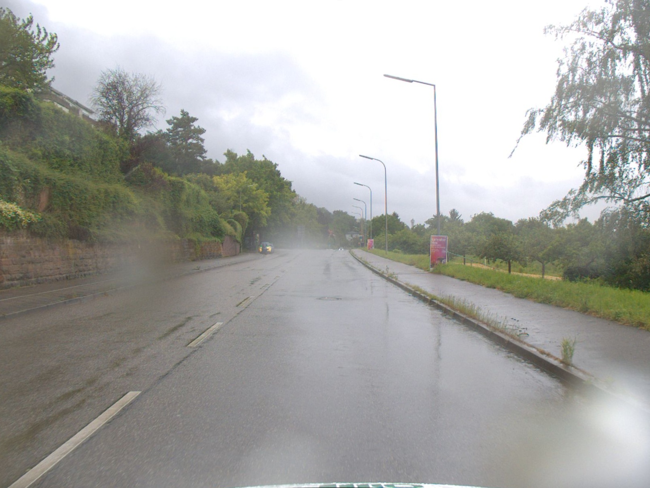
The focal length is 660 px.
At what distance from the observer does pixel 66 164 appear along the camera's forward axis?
26.7 meters

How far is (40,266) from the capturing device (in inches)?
858

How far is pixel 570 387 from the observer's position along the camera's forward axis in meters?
7.12

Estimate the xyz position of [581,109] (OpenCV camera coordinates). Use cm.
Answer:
(853, -427, 2163)

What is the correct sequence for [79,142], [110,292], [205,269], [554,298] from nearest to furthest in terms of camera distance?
[554,298] < [110,292] < [79,142] < [205,269]

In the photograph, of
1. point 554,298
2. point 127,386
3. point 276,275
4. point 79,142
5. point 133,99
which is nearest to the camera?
point 127,386

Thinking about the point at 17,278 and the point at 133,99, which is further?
the point at 133,99

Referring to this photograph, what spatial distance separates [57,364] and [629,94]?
60.7 ft

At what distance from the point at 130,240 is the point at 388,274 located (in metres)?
12.7

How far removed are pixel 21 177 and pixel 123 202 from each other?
11.4m

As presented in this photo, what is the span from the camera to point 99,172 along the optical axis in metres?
31.7

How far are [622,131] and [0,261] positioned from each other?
63.6ft

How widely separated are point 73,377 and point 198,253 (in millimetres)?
40605

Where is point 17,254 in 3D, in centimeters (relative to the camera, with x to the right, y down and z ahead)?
(-946, 31, 2036)

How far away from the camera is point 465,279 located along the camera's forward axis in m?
23.7

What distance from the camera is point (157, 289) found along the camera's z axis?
21.8 meters

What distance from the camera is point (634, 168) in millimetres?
22827

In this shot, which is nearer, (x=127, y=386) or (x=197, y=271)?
(x=127, y=386)

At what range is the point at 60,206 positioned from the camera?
84.7 ft

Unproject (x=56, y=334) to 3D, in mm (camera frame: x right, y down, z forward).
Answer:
(-4574, 1463, 11273)

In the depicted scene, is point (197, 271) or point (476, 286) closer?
point (476, 286)

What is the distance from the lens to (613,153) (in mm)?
20659

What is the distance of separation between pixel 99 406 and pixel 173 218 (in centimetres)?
4237
